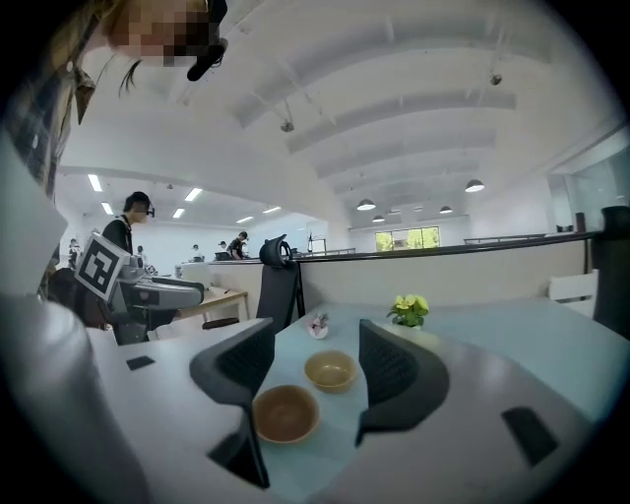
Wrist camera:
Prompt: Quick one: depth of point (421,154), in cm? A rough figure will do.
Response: Estimated at 306 cm.

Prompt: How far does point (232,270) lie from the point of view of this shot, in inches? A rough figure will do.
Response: Looks like 50 in.

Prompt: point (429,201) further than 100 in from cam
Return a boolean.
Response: true

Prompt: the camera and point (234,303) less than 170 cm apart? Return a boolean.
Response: true

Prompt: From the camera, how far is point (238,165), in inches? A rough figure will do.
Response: 98 in.

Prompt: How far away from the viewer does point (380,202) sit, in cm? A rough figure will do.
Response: Maybe 536 cm.

